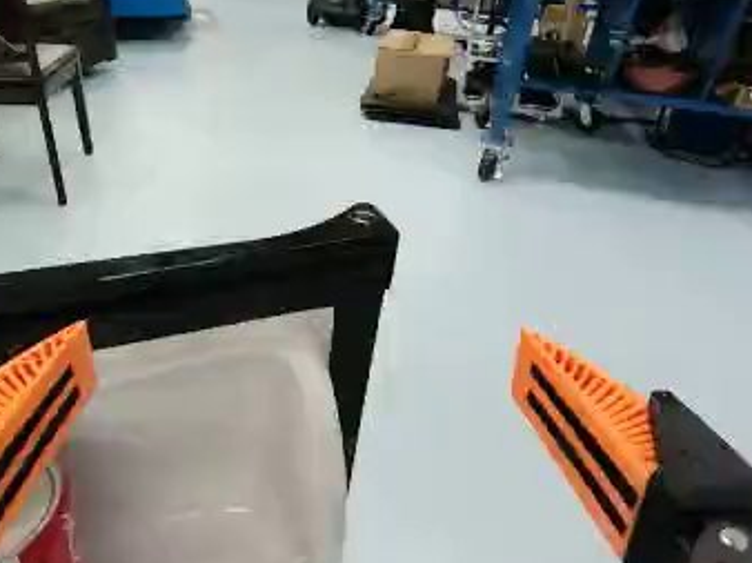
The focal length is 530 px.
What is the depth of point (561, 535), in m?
0.955
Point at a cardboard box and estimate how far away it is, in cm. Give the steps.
Location: (410, 67)
Endpoints: (376, 59), (445, 75)
Apparent size = sqrt((445 - 376)**2 + (75 - 59)**2) = 71 px
Real size ~ 38.1 cm
Depth = focal length * real size / apparent size = 530 * 38.1 / 71 = 284.4 cm
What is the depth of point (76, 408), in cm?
16.6
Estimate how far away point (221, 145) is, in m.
2.412
